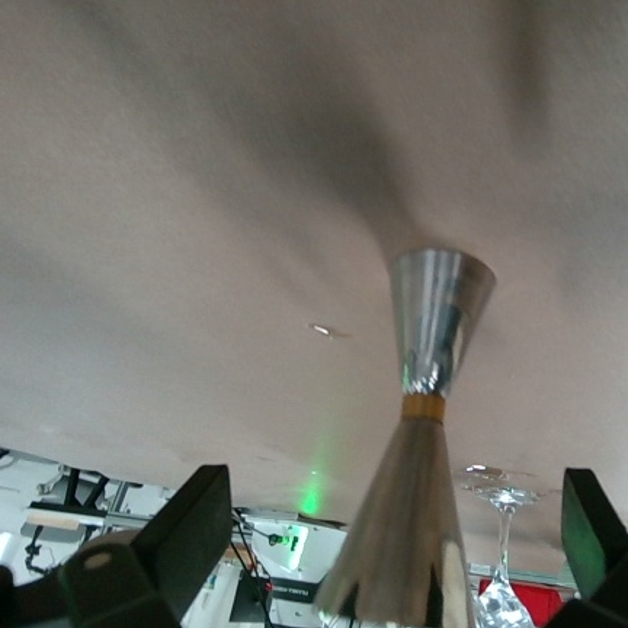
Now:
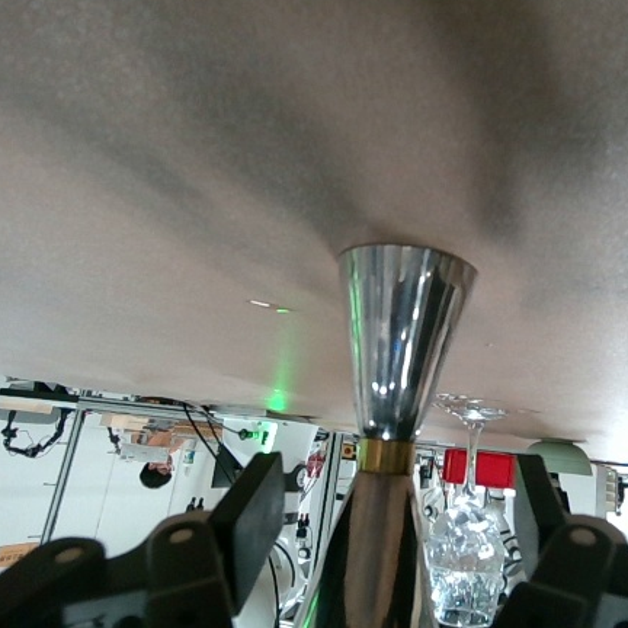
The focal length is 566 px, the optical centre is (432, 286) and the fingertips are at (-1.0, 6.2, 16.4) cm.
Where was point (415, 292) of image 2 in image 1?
[448, 285]
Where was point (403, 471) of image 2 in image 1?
[438, 420]
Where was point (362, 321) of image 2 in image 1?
[407, 308]
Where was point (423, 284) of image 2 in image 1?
[455, 279]
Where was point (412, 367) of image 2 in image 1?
[444, 336]
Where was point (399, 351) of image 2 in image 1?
[434, 323]
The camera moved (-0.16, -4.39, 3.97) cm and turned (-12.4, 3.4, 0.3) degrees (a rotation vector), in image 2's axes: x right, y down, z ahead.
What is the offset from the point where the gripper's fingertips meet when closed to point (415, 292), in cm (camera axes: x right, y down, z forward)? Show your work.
Match in image 1: (448, 285)
Lens distortion: small
With the camera's turn undone = (448, 285) rotated by (12.4, -3.4, -0.3) degrees = (414, 160)
Parallax in y = 160 - 292 = -132 px
Pixels from centre = 160 - 286 = -126 px
Depth = (focal length × move down - pixels from centre × move ahead) / parallax = (566 × (-4.39) - (-126) × 3.97) / (-132) = (-2484.74 - (-500.22)) / (-132) = -1984.52 / (-132) = 15.0 cm
Right of the camera = (x - centre x) × depth / focal length = (415 - 432) × 15.0 / 566 = -0.5 cm
Down from the camera = (y - centre y) × depth / focal length = (292 - 286) × 15.0 / 566 = 0.2 cm
From the fingertips = (right, down, depth) - fingertips = (-0.5, 0.2, 15.0) - (-1.0, 6.2, 16.4) = (0.5, -6.0, -1.4) cm
Between the fingers? no
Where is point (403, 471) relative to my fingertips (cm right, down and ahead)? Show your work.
Match in image 1: (438, 420)
Lens distortion: small
With the camera's turn undone = (438, 420) rotated by (12.4, -3.4, -0.3) degrees = (405, 295)
Parallax in y = 295 - 471 = -176 px
Pixels from centre = 295 - 286 = 9 px
Depth = (focal length × move down - pixels from centre × move ahead) / parallax = (566 × (-4.39) - 9 × 3.97) / (-176) = (-2484.74 - 35.73) / (-176) = -2520.47 / (-176) = 14.3 cm
Right of the camera = (x - centre x) × depth / focal length = (403 - 432) × 14.3 / 566 = -0.7 cm
Down from the camera = (y - centre y) × depth / focal length = (471 - 286) × 14.3 / 566 = 4.7 cm
From the fingertips = (right, down, depth) - fingertips = (-0.7, 4.7, 14.3) - (-1.0, 6.2, 16.4) = (0.3, -1.5, -2.1) cm
Between the fingers? maybe
